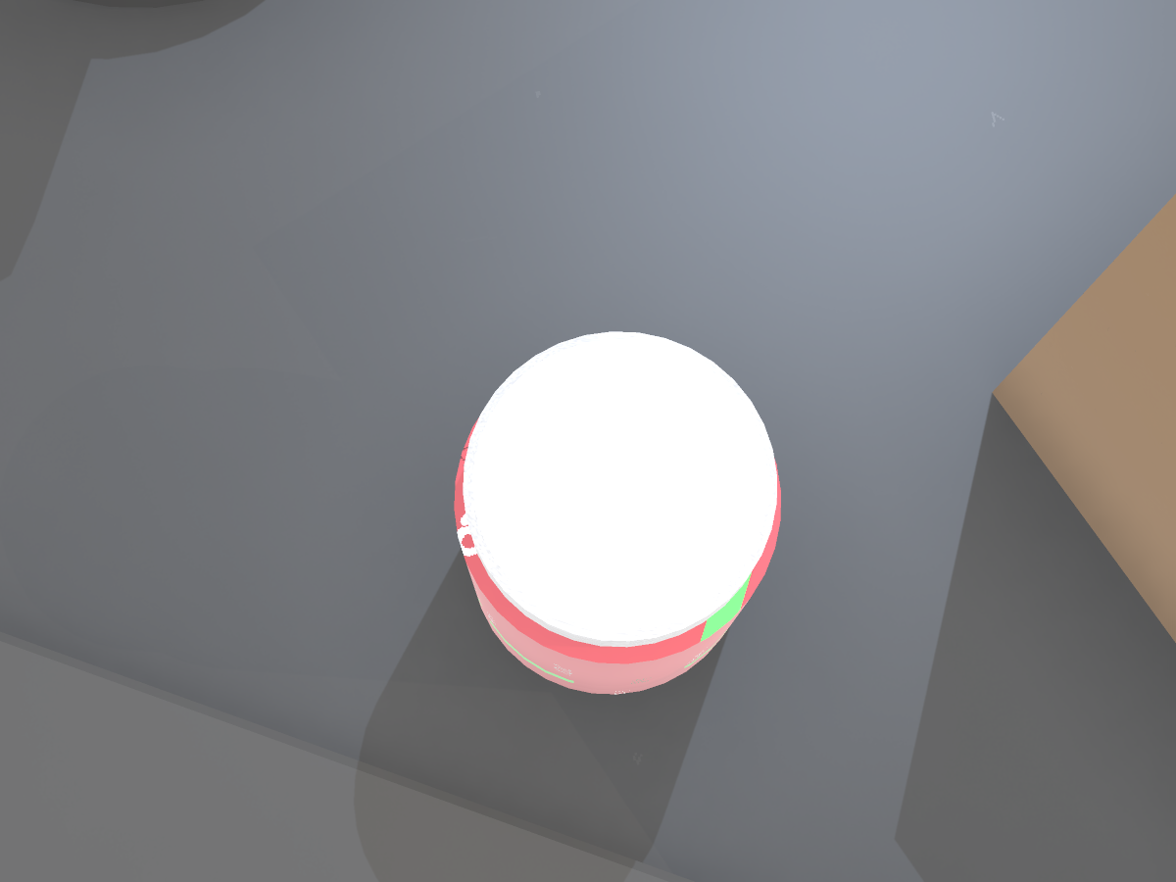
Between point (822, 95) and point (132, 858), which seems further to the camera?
point (822, 95)

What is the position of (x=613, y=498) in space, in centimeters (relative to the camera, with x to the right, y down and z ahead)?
(0.5, 1.1, 38.7)

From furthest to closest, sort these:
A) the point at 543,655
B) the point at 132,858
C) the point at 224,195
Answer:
the point at 224,195 > the point at 132,858 > the point at 543,655

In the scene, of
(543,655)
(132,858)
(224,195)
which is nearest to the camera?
(543,655)

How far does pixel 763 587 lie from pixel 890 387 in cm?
5.8

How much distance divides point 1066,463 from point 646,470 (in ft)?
0.448

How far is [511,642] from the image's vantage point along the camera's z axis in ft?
1.468

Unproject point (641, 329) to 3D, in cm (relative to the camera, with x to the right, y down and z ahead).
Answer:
(1.3, -2.7, 50.1)

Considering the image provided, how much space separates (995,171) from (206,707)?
9.13 inches

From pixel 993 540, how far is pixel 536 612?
0.151m

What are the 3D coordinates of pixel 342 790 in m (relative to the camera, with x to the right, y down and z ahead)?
(-0.056, 0.080, 0.466)

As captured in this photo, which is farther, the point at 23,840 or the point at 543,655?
the point at 23,840

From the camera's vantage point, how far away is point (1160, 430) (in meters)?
0.417

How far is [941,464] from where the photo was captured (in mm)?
495

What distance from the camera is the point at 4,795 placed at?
46.5 cm

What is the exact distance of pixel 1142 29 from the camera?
51.8 cm

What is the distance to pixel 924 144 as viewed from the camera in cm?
51.1

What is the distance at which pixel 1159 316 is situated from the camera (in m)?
0.384

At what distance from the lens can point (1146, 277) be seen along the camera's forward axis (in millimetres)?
380

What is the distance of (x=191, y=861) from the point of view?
0.462m

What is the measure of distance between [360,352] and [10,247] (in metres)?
0.090

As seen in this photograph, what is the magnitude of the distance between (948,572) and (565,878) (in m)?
0.116

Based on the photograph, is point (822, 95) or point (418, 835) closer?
point (418, 835)
